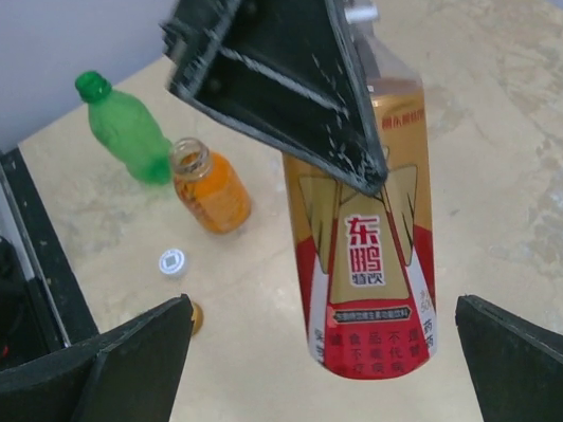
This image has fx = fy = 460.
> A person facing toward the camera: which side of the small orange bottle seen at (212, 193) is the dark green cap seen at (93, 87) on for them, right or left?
Right.
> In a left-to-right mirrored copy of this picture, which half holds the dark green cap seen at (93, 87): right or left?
Right.
